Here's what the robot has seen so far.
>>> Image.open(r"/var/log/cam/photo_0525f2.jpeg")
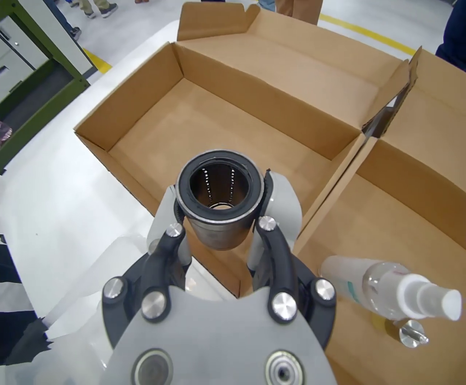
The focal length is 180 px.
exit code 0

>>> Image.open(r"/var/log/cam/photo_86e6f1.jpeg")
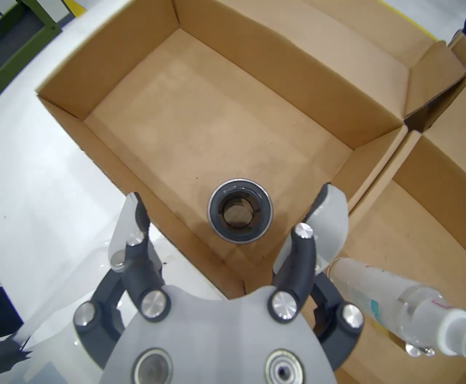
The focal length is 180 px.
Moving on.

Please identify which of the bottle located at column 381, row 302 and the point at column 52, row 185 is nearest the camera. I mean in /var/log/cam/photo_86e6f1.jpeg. bottle located at column 381, row 302
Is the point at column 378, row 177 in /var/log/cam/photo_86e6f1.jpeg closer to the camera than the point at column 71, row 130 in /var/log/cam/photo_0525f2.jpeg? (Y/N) Y
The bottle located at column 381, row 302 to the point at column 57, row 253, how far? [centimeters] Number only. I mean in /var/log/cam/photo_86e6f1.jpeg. 34.4
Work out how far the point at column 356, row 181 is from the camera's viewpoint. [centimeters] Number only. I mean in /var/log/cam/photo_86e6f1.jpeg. 14.5
